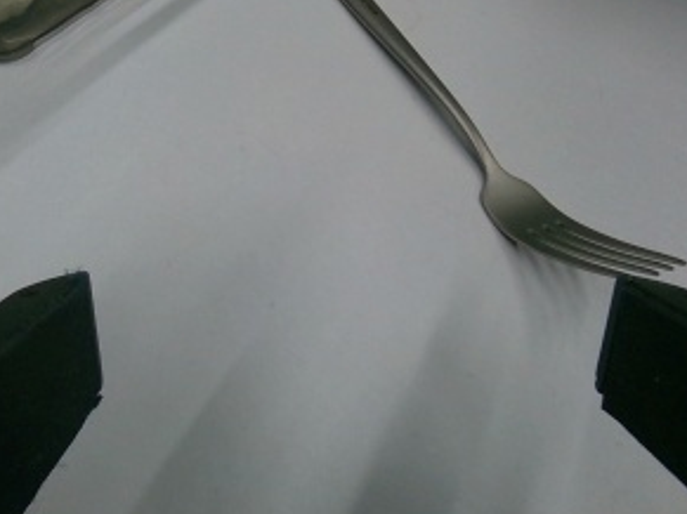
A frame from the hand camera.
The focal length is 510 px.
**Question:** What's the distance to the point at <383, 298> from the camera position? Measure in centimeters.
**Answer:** approx. 15.2 centimeters

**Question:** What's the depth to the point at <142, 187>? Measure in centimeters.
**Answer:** approx. 16.0 centimeters

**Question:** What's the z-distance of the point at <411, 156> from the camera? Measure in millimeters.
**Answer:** approx. 186 millimeters

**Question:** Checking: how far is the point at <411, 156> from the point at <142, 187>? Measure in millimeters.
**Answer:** approx. 93 millimeters

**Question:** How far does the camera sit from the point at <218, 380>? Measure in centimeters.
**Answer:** approx. 13.0 centimeters

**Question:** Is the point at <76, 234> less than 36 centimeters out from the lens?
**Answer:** yes

